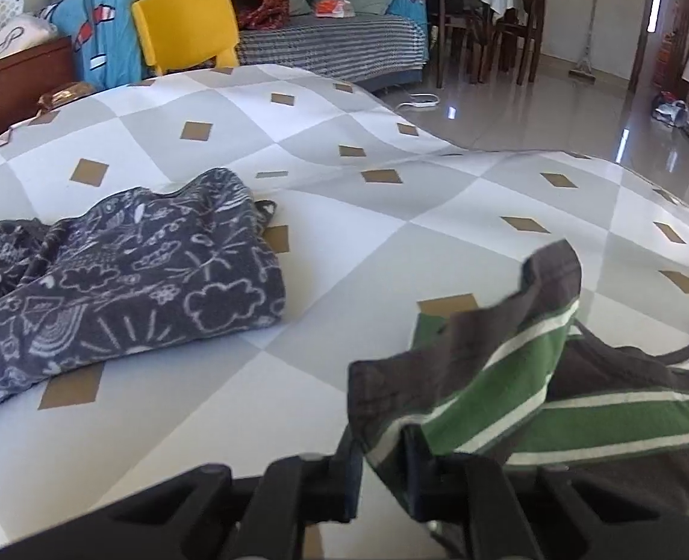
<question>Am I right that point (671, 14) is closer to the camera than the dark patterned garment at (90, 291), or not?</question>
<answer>no</answer>
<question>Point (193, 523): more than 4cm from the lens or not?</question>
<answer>yes</answer>
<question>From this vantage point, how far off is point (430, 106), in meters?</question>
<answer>1.87m</answer>
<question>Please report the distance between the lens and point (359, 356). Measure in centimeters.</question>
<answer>27cm</answer>
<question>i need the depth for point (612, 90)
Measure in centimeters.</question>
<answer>342cm</answer>
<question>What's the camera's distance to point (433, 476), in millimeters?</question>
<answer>92mm</answer>
